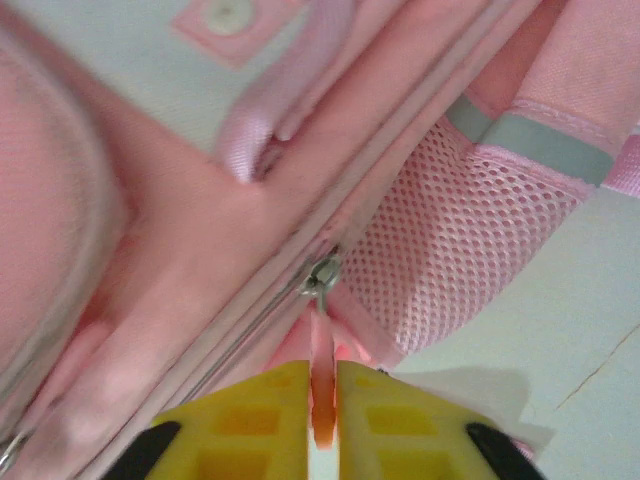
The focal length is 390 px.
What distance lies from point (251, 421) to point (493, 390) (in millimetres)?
165

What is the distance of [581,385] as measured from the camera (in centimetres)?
18.9

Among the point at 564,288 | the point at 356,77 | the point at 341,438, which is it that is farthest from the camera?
the point at 564,288

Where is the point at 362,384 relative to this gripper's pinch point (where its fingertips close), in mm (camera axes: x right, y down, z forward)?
(7, -5, -16)

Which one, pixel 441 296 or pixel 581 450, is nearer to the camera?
pixel 441 296

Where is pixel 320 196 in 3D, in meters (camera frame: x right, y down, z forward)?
(0.001, -0.012, 0.110)

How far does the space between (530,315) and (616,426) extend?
6.8cm

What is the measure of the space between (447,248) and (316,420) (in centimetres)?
6.8

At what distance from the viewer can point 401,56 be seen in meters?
0.104

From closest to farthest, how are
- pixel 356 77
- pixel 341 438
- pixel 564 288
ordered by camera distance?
1. pixel 341 438
2. pixel 356 77
3. pixel 564 288

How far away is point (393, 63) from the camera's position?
0.343 feet

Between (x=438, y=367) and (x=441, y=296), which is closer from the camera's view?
(x=441, y=296)

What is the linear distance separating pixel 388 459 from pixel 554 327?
0.165m

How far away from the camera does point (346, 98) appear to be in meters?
0.105

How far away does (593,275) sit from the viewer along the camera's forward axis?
181mm

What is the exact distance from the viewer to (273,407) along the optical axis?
0.071m

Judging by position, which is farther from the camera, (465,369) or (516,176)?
(465,369)

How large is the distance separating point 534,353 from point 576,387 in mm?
26

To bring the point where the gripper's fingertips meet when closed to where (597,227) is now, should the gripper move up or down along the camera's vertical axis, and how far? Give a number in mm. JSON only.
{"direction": "up", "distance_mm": 39}

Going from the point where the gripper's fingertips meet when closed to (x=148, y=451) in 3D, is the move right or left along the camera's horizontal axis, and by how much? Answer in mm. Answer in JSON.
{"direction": "left", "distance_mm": 26}

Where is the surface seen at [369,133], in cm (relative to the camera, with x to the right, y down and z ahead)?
(1.4, -2.9, 10.7)

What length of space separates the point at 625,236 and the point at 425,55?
140 millimetres

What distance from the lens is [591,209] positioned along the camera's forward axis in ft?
0.581

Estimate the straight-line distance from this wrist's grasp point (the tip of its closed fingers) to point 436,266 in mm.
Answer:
51

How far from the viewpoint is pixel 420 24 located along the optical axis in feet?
0.340

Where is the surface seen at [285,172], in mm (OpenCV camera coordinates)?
(-9, -18, 107)

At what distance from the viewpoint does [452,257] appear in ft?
0.393
